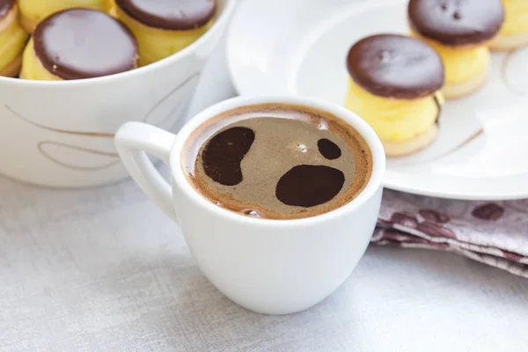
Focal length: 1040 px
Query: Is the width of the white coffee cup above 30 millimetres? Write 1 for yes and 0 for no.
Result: 1
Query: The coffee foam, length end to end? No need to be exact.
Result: 60 millimetres
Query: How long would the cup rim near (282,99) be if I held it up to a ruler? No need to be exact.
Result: 68 millimetres
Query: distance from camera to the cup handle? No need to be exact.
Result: 353 millimetres
